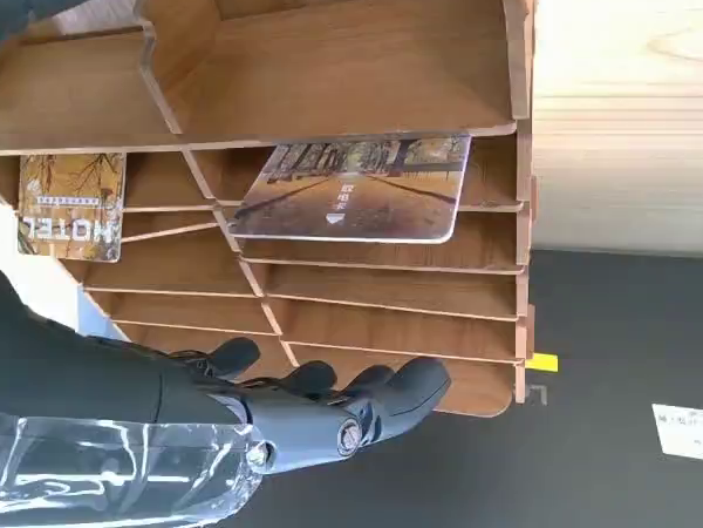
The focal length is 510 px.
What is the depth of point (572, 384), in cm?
29.5
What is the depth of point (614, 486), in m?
0.252
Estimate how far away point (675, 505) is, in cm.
24.1
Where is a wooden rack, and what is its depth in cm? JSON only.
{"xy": [306, 52], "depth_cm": 15.5}
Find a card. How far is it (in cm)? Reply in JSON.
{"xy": [354, 190], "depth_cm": 12.1}
